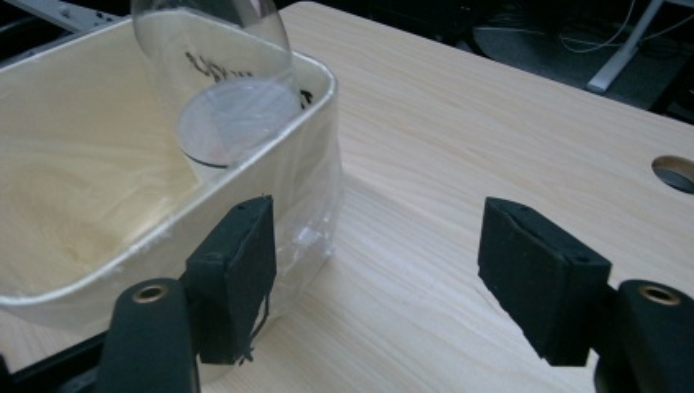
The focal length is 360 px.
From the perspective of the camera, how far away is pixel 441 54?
0.457m

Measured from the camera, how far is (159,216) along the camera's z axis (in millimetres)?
288

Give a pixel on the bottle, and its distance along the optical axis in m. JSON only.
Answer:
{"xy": [225, 81], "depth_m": 0.134}

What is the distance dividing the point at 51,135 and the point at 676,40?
2.201 m

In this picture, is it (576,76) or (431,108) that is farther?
(576,76)

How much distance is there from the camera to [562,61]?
154.1 cm

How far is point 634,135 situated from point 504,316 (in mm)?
257

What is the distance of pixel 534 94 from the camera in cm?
40.0

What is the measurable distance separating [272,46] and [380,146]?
0.731 feet

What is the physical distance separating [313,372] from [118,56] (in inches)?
9.17

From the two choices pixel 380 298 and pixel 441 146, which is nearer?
pixel 380 298

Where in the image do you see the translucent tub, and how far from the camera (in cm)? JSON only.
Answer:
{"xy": [90, 189], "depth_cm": 24.2}

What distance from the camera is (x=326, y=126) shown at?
0.166 metres

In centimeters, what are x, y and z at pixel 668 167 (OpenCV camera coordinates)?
(31.1, -2.7, 34.1)

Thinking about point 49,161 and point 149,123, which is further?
point 149,123

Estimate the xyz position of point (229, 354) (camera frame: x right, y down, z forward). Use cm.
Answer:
(-2.3, 3.2, 7.1)

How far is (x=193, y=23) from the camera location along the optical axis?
0.119 metres

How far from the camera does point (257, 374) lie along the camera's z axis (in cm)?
22.0

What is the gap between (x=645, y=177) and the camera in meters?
0.316
